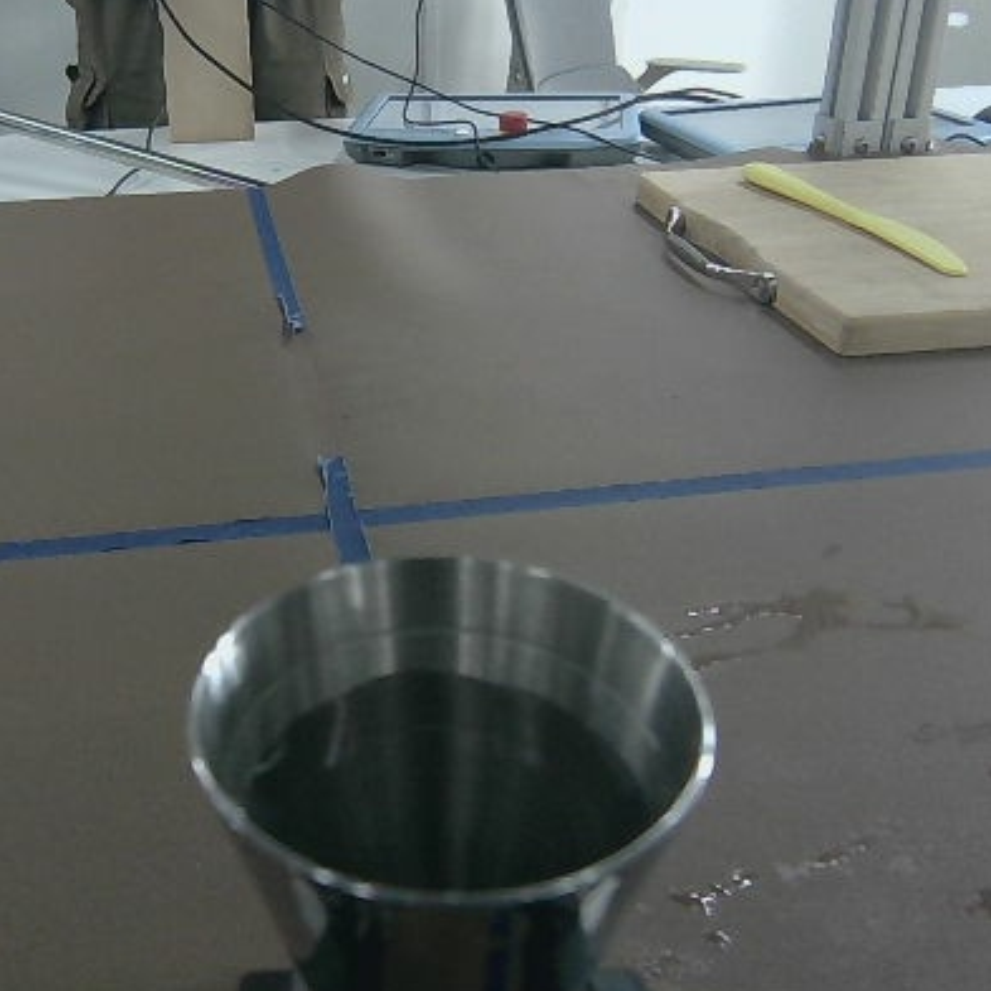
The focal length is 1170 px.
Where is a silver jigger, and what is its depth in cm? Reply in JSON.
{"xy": [450, 752], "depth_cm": 14.5}
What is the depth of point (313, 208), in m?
0.680
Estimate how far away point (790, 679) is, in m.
0.294
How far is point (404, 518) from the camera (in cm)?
36.7
